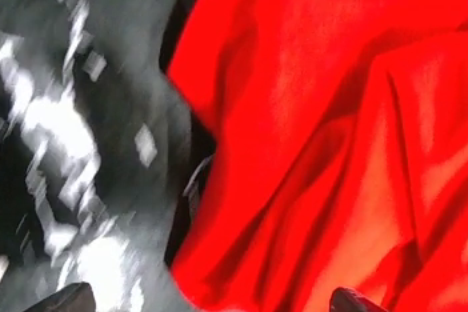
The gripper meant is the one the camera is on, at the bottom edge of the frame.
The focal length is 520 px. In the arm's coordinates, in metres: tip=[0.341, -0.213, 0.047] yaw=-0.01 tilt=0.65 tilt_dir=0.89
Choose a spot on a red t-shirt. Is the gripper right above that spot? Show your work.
Red t-shirt: at (416, 111)
Spot straight below the gripper: (170, 259)
Offset right in the picture ≈ 0.069 m
Offset up in the picture ≈ 0.051 m
Picture right, in the arm's axes = (cos(yaw), sin(yaw)) = (cos(-0.01), sin(-0.01)) = (1.000, -0.010)
Picture up, in the arm's axes = (-sin(yaw), cos(yaw)) = (0.010, 1.000)
Move = offset right × picture right + offset up × picture up = 0.069 × (1.000, -0.010) + 0.051 × (0.010, 1.000) = (0.070, 0.050) m
Target = tip + move = (0.341, -0.213) + (0.070, 0.050) = (0.411, -0.163) m
Distance to move = √(0.070² + 0.050²) = 0.086 m
Lined up (within 0.02 m)? 0.086 ≥ 0.02, so no
